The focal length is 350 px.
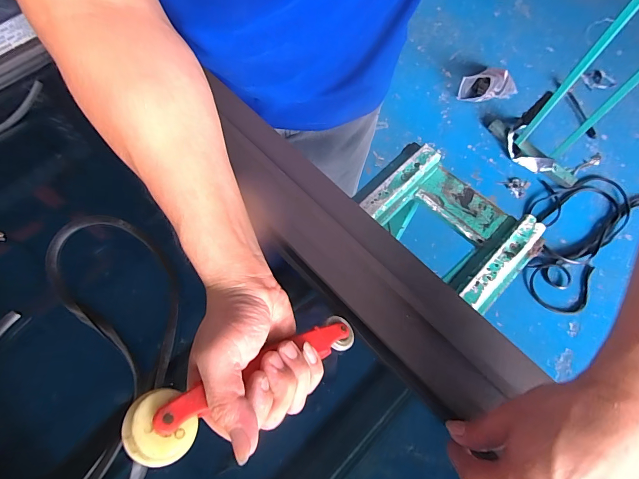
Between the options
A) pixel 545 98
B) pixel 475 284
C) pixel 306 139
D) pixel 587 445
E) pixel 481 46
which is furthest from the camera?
pixel 481 46

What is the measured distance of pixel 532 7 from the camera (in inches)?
79.18

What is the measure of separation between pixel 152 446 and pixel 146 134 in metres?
0.21

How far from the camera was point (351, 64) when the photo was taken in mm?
410

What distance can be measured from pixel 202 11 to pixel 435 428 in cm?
40.7

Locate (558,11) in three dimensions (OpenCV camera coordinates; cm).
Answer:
(127.7, -122.3, 199.4)

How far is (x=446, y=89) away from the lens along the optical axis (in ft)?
5.68

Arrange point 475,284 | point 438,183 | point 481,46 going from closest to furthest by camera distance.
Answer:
point 475,284
point 438,183
point 481,46

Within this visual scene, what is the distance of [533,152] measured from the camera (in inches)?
60.18

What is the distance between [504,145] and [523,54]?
2.129 feet

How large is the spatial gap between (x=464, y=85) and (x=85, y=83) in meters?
1.75

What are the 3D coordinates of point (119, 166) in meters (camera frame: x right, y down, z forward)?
(-1.329, -0.477, 2.269)

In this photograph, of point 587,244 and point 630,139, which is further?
point 630,139

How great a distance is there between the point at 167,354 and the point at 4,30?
530 millimetres

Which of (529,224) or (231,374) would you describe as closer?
(231,374)

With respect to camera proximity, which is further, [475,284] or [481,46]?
[481,46]

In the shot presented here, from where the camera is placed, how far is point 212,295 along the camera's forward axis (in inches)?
10.24

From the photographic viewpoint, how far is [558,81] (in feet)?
5.59

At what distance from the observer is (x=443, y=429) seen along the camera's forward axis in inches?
12.06

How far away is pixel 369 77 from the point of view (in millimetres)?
441

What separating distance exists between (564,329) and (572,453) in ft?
4.22

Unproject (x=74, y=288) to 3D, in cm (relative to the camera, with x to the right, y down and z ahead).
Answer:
(-26.6, 5.3, 36.2)

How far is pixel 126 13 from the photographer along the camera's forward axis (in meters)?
0.25
